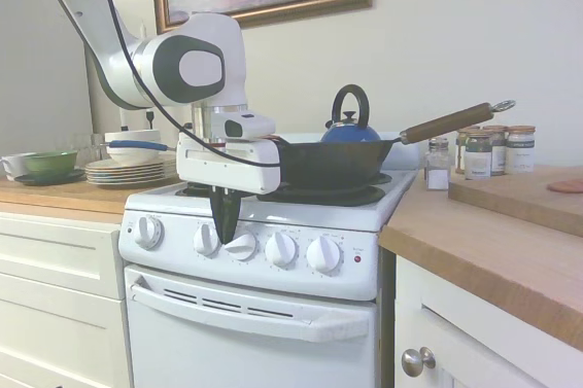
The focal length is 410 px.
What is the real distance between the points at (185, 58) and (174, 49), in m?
0.017
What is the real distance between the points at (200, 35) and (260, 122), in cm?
14.3
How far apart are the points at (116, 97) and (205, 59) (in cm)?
15.1
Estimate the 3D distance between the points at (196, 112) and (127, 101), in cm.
9.8
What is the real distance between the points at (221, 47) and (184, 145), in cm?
18.0
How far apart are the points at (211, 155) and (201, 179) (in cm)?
4.7
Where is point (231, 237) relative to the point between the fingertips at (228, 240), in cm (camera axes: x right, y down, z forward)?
0.5, -0.6, -0.8
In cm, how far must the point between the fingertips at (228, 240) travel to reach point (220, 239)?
1.3
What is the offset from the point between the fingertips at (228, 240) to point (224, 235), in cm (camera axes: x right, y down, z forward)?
-0.6, -1.1, -1.2
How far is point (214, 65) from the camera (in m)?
0.537
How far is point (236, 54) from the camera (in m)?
0.583
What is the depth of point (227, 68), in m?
0.575
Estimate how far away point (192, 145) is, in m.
0.657
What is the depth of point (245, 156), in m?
0.585
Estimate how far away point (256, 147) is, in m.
0.560
